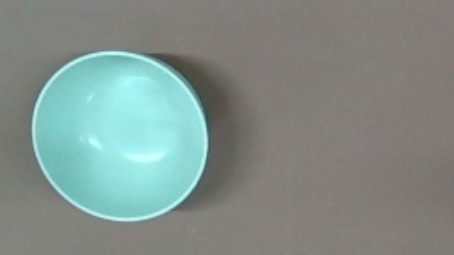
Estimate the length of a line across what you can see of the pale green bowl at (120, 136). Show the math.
Real size ≈ 13.2 cm
Opposite edges: (120, 52), (120, 220)
Size in pixels = 220 - 52 = 168 px
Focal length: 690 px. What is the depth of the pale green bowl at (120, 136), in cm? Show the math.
Depth = focal length × real size / size in pixels = 690 × 13.2 / 168 = 54.2 cm
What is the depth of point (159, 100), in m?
0.571
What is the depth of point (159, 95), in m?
0.570
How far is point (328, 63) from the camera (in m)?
0.559
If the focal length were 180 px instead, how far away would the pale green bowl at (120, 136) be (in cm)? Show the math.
Depth = focal length × real size / size in pixels = 180 × 13.2 / 168 = 14.1 cm
